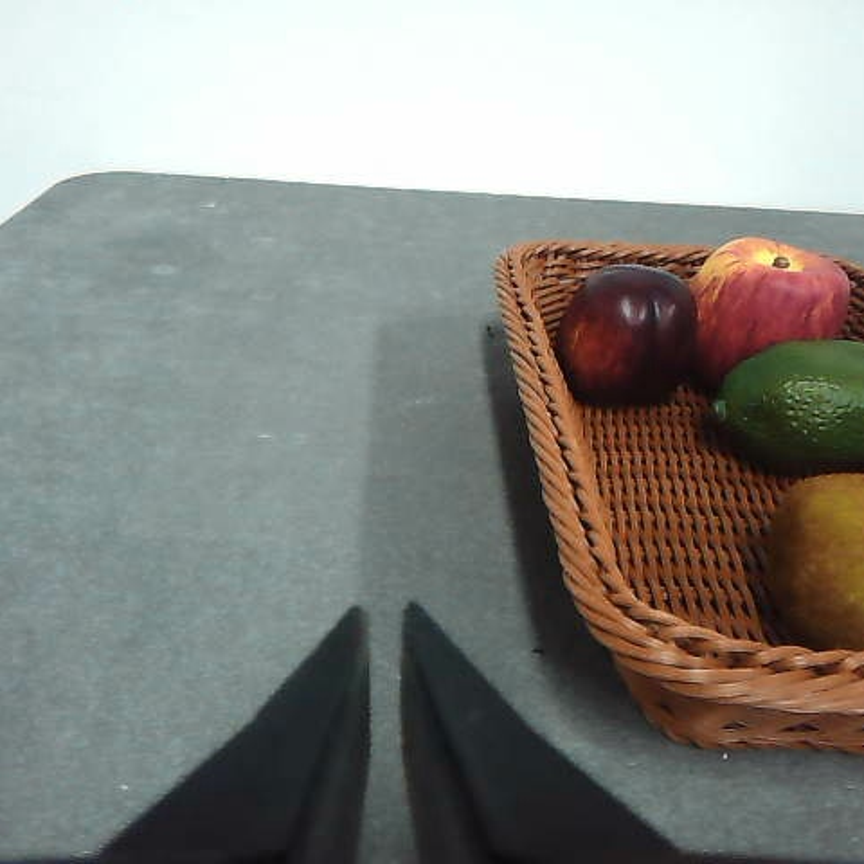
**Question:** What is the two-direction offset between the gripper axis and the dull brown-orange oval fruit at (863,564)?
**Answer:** To center the dull brown-orange oval fruit at (863,564) on the tool axis, the gripper moves 13.9 cm to the right and 5.0 cm down.

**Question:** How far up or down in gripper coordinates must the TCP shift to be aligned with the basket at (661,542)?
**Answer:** The TCP, moving up or down in the end effector's frame to center on the basket at (661,542), needs to go 7.8 cm down.

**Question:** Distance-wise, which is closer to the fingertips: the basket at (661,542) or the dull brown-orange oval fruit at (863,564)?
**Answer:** For the basket at (661,542) versus the dull brown-orange oval fruit at (863,564), the item nearer the tool tip is the dull brown-orange oval fruit.

